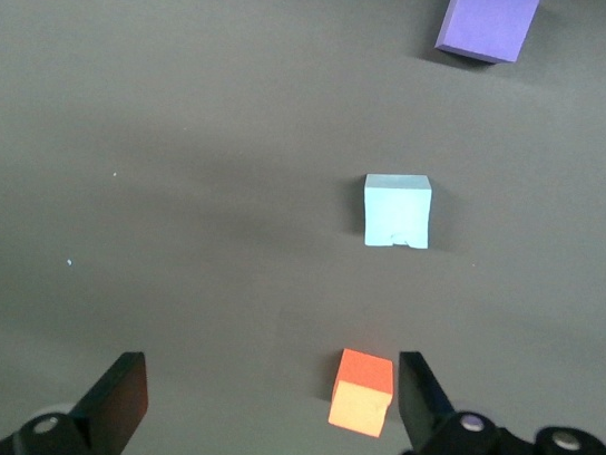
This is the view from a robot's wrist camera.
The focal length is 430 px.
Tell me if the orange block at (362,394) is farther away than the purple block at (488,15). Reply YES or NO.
YES
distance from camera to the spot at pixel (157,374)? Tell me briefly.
Close to 59.8 cm.
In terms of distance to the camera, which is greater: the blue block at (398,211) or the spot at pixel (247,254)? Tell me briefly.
I'd go with the spot at pixel (247,254).
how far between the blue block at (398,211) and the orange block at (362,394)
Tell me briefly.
About 21.0 cm, straight-line.
